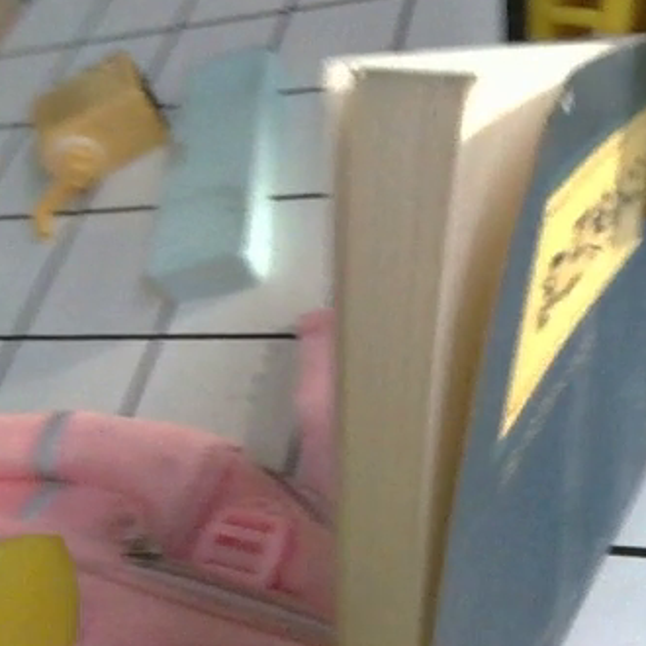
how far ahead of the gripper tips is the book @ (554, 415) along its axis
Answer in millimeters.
35 mm
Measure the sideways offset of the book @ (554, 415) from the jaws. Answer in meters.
right 0.024 m
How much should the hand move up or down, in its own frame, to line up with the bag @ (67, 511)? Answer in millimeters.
down 160 mm
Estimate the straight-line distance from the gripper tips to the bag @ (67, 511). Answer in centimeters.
28.8 cm
